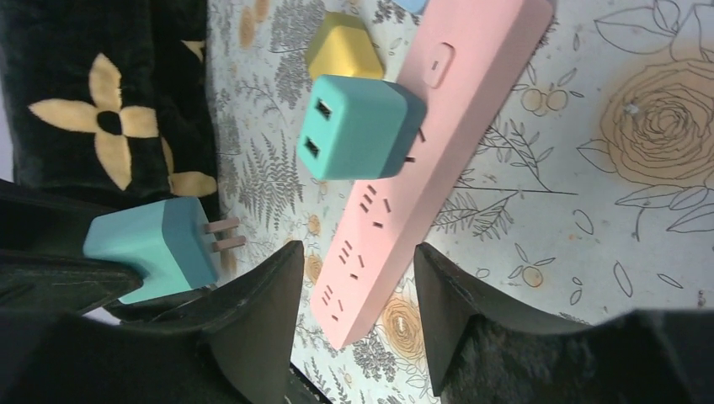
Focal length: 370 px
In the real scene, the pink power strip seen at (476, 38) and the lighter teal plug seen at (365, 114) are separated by 5.2 centimeters, point to point.
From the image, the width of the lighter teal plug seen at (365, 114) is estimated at 4.9 centimeters.
